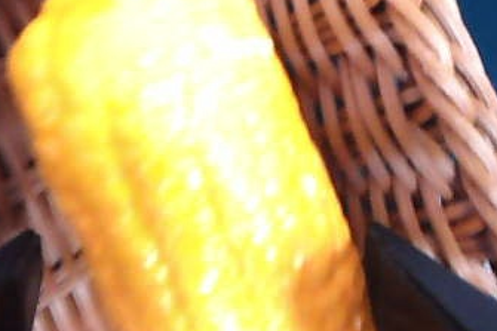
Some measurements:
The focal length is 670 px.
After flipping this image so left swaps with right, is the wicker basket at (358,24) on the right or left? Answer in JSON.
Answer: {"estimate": "left"}
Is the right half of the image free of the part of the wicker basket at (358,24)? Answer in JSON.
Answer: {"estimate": "no"}
